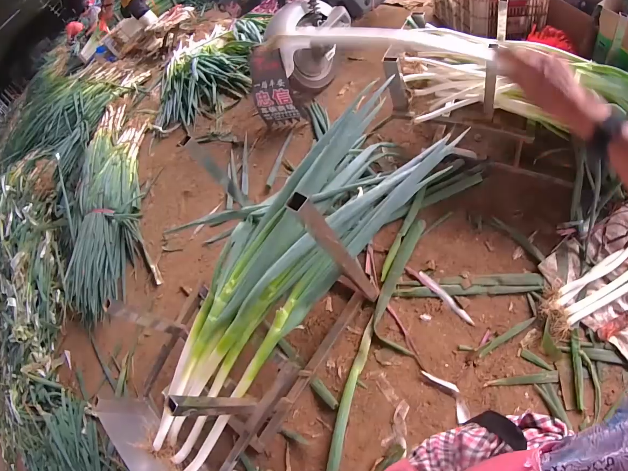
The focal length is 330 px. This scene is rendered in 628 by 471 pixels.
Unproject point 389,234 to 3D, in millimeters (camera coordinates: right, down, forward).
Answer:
(198, -2, 858)

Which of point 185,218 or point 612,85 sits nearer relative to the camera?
point 612,85

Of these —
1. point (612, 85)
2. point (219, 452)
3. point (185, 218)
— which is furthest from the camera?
point (185, 218)

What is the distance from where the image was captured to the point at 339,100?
48.42 inches

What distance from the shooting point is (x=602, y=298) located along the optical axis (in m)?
0.57

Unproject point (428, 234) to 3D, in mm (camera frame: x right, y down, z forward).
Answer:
(296, -3, 829)

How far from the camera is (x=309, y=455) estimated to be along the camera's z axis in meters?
0.70

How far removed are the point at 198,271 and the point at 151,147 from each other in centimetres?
89.0

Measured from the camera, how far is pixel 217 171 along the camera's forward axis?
1.24 meters

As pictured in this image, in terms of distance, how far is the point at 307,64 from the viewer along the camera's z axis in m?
1.16

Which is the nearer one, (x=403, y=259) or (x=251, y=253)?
(x=251, y=253)

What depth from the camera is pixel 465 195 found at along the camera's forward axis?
2.754ft

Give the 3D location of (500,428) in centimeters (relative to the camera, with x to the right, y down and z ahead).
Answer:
(23.2, 25.4, 32.7)

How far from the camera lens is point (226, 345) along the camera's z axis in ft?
2.10

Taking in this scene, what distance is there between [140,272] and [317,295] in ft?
2.92

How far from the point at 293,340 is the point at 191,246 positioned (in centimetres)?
53.7

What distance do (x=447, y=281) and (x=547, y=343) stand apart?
0.30 metres

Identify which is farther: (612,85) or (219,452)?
(219,452)

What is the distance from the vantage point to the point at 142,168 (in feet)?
4.92

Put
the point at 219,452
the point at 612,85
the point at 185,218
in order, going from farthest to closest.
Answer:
the point at 185,218 > the point at 219,452 > the point at 612,85

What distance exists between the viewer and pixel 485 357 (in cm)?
65.3

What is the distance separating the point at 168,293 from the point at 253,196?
0.46m

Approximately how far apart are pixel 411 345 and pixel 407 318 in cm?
6.9
